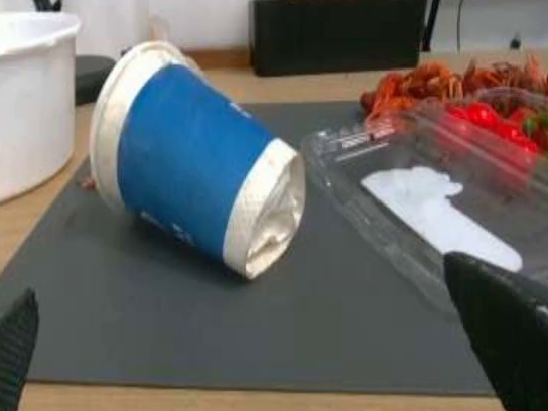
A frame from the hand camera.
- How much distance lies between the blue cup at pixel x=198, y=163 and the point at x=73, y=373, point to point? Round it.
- 4 inches
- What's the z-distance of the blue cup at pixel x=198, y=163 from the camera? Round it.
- 10 inches
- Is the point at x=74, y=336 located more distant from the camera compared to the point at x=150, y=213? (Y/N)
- N
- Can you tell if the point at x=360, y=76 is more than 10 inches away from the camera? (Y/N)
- Y
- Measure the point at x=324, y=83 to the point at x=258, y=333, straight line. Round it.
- 18 inches
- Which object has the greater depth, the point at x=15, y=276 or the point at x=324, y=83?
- The point at x=324, y=83
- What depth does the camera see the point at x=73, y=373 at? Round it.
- 8 inches
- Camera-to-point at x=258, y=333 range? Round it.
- 9 inches
